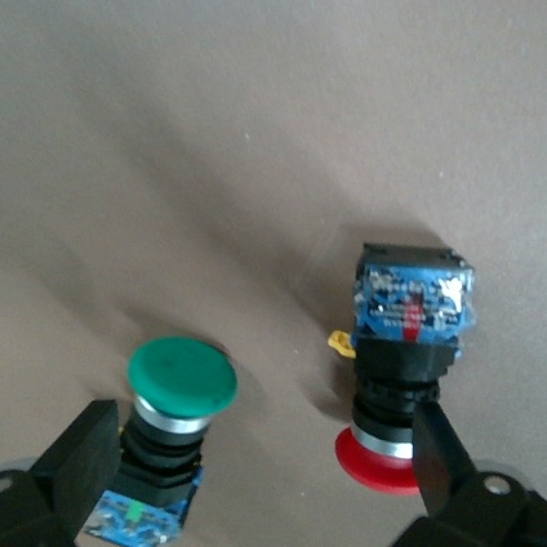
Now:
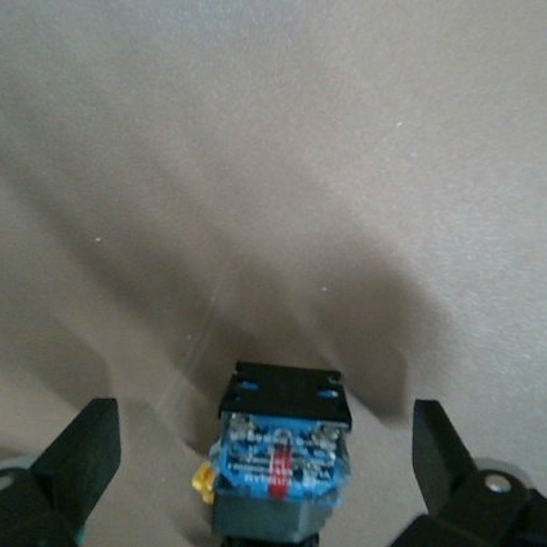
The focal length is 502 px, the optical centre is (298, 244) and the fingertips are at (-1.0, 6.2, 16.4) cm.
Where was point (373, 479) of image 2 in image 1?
[487, 342]
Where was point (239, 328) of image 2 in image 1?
[361, 217]
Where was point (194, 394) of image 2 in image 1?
[324, 276]
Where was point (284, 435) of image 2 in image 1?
[418, 284]
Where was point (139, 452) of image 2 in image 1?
[274, 328]
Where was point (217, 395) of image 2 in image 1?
[345, 274]
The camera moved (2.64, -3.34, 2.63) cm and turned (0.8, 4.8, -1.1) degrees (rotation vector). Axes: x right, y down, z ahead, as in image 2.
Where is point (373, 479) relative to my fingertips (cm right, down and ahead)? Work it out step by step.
Match in image 1: (487, 342)
Lens distortion: small
With the camera's turn undone = (487, 342) rotated by (-0.8, -4.8, 1.1) degrees = (439, 350)
Parallax in y = 350 - 479 = -129 px
Pixels from centre = 350 - 244 = 106 px
Depth = (focal length × move down - pixels from centre × move ahead) / parallax = (502 × (-3.34) - 106 × 2.63) / (-129) = (-1676.68 - 278.78) / (-129) = -1955.46 / (-129) = 15.2 cm
Right of the camera = (x - centre x) × depth / focal length = (373 - 298) × 15.2 / 502 = 2.3 cm
Down from the camera = (y - centre y) × depth / focal length = (479 - 244) × 15.2 / 502 = 7.1 cm
From the fingertips = (right, down, depth) - fingertips = (2.3, 7.1, 15.2) - (-1.0, 6.2, 16.4) = (3.3, 0.9, -1.2) cm
Would closing now pinch that exact spot? maybe
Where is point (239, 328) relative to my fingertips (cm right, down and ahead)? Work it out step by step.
Match in image 1: (361, 217)
Lens distortion: small
With the camera's turn undone = (361, 217) rotated by (-0.8, -4.8, 1.1) degrees = (319, 225)
Parallax in y = 225 - 328 = -103 px
Pixels from centre = 225 - 244 = -19 px
Depth = (focal length × move down - pixels from centre × move ahead) / parallax = (502 × (-3.34) - (-19) × 2.63) / (-103) = (-1676.68 - (-49.97)) / (-103) = -1626.71 / (-103) = 15.8 cm
Right of the camera = (x - centre x) × depth / focal length = (239 - 298) × 15.8 / 502 = -1.9 cm
Down from the camera = (y - centre y) × depth / focal length = (328 - 244) × 15.8 / 502 = 2.6 cm
From the fingertips = (right, down, depth) - fingertips = (-1.9, 2.6, 15.8) - (-1.0, 6.2, 16.4) = (-0.9, -3.6, -0.6) cm
Would closing now pinch that exact spot? no
